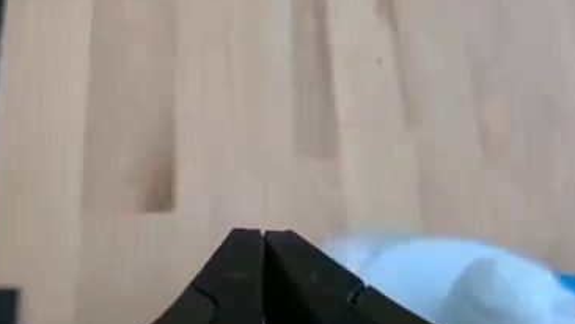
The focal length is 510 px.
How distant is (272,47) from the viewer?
295 mm

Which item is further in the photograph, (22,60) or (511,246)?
(511,246)

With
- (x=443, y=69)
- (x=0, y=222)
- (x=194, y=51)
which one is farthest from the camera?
(x=443, y=69)

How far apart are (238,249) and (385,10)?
27.9cm

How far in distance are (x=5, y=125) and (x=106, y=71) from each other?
0.190 ft

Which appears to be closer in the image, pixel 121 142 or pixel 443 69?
pixel 121 142

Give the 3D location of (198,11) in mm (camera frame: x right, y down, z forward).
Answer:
(-52, -86, 284)

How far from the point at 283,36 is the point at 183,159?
98mm

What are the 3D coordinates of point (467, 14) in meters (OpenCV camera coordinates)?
(0.118, -0.099, 0.356)

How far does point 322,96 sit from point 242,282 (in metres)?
0.232

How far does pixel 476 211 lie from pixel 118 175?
208 mm

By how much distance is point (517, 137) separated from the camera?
0.342m

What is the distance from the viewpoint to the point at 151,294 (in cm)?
23.4

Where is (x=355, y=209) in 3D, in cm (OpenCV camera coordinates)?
(3.6, 2.6, 28.7)

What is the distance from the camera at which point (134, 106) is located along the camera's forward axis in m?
0.255

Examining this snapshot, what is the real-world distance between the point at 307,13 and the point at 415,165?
0.112 meters

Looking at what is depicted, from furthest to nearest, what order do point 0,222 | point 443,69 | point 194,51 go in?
point 443,69
point 194,51
point 0,222

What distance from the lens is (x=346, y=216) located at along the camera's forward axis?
283 mm

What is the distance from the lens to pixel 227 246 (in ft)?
0.293

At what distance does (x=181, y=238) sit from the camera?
24.6 centimetres

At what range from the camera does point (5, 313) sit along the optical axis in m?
0.205

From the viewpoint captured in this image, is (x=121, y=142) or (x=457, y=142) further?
(x=457, y=142)

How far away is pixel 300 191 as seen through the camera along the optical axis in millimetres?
277
